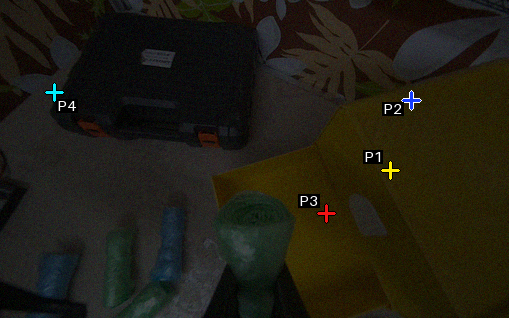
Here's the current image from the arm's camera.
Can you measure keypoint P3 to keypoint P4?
25.4 in
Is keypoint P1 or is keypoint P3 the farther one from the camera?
Keypoint P3
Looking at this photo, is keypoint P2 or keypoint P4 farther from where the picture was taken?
Keypoint P4
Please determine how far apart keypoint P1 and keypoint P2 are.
3.0 in
